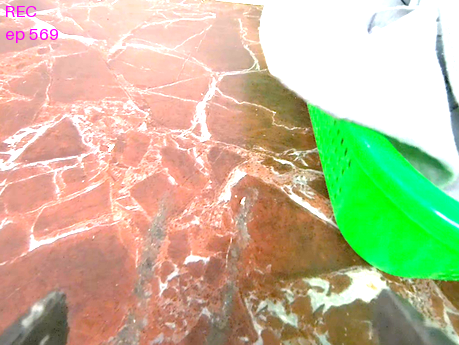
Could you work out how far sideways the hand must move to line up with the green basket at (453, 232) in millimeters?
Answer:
Right by 79 mm.
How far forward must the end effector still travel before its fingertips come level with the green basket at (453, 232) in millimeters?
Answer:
13 mm.
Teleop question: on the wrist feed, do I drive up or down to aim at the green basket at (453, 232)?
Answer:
Up.
